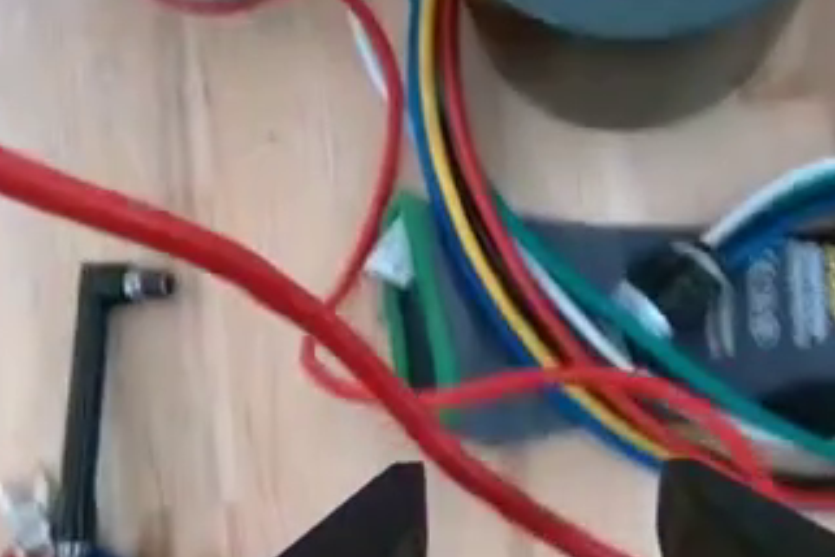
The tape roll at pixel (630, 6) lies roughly 137 mm from the fingertips.
